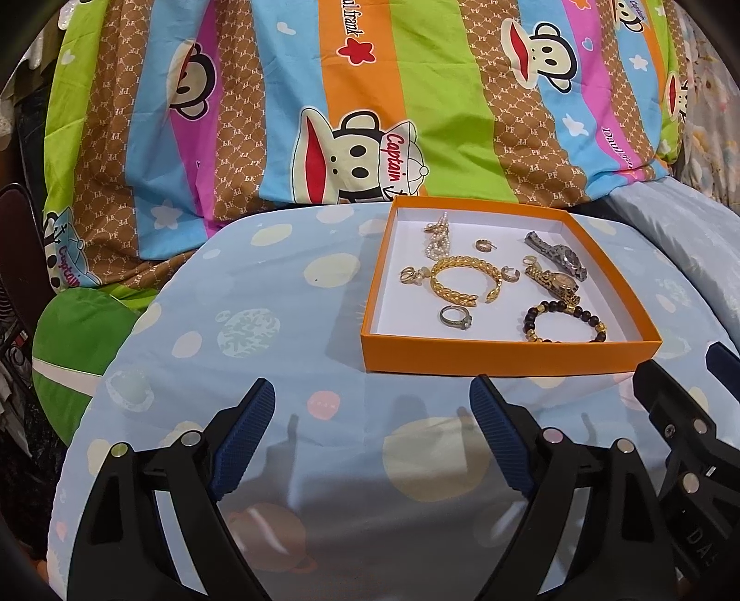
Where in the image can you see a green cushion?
(78, 342)

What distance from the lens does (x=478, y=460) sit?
0.392 ft

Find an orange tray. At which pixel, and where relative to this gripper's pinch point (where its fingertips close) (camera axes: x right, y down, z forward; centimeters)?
[508,356], offset (7.6, -0.4, 0.9)

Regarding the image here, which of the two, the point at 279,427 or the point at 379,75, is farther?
the point at 379,75

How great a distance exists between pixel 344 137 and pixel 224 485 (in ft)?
1.458

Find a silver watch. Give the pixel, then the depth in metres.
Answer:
(557, 254), 0.233 metres

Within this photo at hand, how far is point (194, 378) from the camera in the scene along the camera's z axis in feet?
0.557

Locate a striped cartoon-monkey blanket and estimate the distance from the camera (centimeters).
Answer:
(370, 93), 37.8 centimeters

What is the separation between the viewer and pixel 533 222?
11.10 inches

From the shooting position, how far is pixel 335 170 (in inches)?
15.71

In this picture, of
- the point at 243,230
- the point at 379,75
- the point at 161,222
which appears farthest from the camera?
the point at 161,222

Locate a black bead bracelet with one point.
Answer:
[564,321]

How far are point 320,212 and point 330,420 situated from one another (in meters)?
0.278

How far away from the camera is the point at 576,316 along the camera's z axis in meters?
0.182

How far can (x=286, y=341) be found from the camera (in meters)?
0.192

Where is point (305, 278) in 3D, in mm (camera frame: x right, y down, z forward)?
(-57, -19, 247)

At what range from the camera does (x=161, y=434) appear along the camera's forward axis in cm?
13.4

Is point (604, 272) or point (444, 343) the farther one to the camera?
point (604, 272)

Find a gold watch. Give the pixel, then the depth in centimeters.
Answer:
[552,280], 20.3 centimeters

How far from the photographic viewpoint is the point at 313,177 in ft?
1.359

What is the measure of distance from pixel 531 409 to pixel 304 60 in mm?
543

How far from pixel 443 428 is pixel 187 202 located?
1.822 ft

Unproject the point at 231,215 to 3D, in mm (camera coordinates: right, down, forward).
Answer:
(-247, -151, 448)
